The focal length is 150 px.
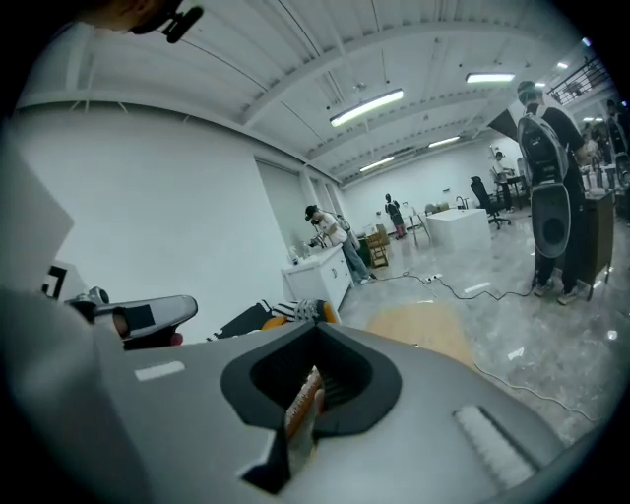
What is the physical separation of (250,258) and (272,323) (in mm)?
652

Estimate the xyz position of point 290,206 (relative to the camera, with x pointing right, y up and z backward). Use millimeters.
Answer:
(-488, 833, -2594)

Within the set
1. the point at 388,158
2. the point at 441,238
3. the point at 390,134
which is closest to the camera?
the point at 441,238

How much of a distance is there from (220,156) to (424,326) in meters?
2.239

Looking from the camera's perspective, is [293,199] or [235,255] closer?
[235,255]

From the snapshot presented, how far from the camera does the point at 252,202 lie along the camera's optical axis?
1.582 metres

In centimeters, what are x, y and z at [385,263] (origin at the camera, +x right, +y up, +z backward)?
(130.2, -21.1, -273.6)

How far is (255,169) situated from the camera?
1.752 m

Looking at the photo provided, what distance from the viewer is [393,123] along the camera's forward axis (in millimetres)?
2394

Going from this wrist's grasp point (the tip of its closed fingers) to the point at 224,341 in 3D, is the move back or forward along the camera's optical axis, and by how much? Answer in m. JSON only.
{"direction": "back", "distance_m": 0.040}

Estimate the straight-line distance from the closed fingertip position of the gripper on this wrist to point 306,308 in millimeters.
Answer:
1038

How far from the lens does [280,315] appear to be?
119.7 centimetres

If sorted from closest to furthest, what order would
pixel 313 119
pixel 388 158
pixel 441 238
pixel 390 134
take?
pixel 313 119, pixel 441 238, pixel 390 134, pixel 388 158

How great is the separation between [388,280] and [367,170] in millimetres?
3675

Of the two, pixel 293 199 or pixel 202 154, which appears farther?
pixel 293 199

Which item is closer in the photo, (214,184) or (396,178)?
(214,184)

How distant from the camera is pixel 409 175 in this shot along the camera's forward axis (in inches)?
151.87

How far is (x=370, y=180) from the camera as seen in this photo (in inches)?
169.31

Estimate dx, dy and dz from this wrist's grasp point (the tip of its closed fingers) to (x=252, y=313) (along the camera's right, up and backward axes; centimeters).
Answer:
(-54.9, -46.6, -105.0)

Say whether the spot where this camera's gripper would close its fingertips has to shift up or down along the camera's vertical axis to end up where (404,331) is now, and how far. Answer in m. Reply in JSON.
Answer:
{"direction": "down", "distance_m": 0.332}

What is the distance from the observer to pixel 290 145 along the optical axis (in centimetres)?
247.0

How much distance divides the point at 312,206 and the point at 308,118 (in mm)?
1466

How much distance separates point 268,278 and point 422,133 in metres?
5.008

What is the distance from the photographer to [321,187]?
384.8cm

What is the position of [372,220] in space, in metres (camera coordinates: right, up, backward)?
(1.719, 0.991, -4.488)

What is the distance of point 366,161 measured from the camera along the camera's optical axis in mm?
3813

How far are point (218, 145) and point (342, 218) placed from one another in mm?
1931
